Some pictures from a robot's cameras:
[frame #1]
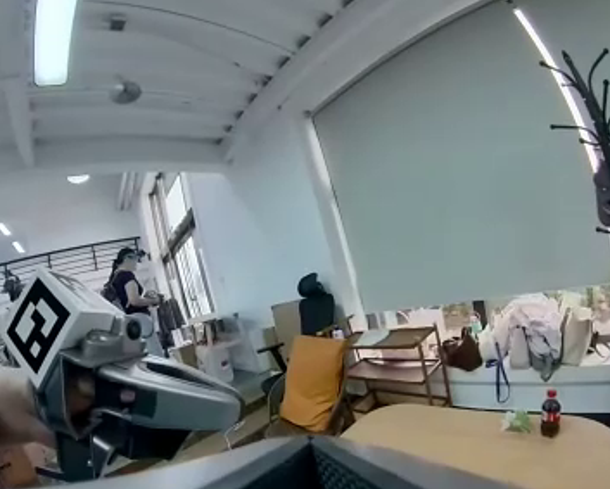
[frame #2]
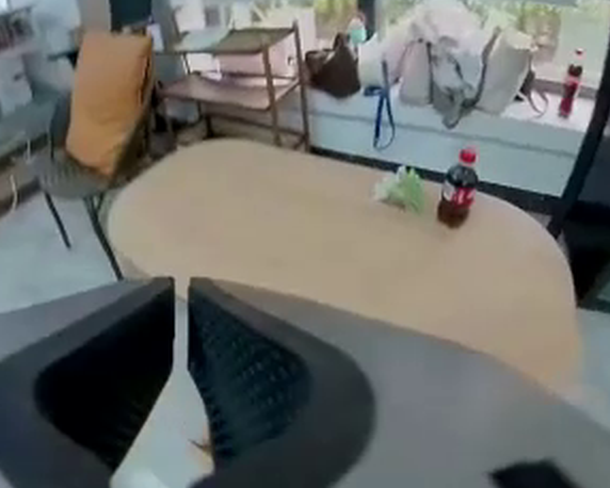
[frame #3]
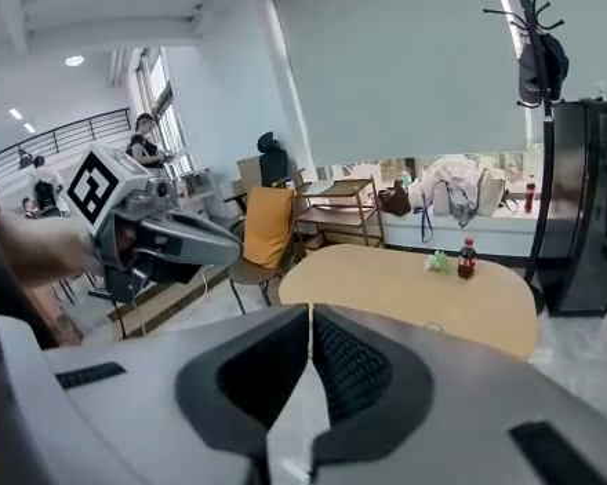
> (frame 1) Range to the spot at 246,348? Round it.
About 2.8 meters
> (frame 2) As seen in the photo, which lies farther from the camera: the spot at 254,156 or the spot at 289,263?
The spot at 254,156
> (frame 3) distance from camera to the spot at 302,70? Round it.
About 1.5 meters
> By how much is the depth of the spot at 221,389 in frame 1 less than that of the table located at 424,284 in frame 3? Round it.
0.6 meters
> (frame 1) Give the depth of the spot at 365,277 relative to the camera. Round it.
About 2.1 meters
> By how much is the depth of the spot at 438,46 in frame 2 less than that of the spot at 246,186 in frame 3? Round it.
1.4 meters
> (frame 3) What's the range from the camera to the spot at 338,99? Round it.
About 1.4 meters
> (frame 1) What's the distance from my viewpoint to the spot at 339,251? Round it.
About 2.1 meters
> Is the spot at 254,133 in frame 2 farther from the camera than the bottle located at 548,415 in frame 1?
Yes
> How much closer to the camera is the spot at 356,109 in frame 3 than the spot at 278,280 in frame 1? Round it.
1.2 meters
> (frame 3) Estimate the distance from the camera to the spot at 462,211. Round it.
About 1.1 meters
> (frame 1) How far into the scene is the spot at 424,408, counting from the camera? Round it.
About 0.9 meters
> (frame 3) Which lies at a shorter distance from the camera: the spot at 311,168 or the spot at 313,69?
The spot at 313,69
